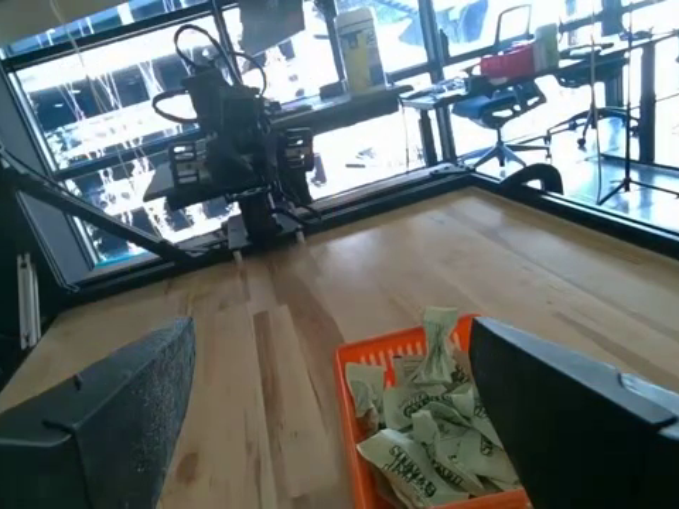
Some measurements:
move to the orange basket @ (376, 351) in tool frame (centimeters):
right 5.1, then down 13.3, then forward 20.4
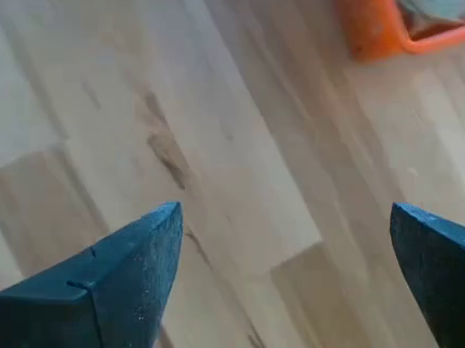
move to the orange basket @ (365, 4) in tool frame (centimeters):
right 3.8, then up 6.4, then forward 7.5
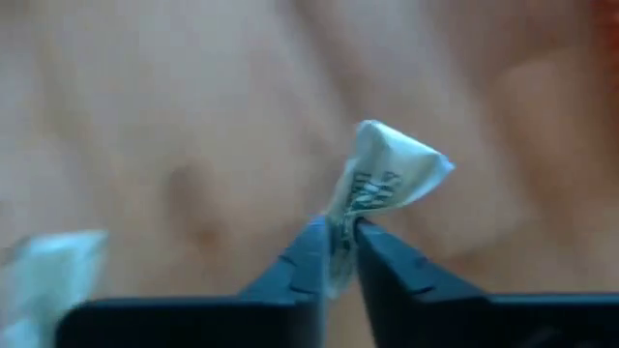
move to the pale sachet @ (397, 168) in tool frame (centimeters):
right 1.6, then up 2.3, then back 0.1
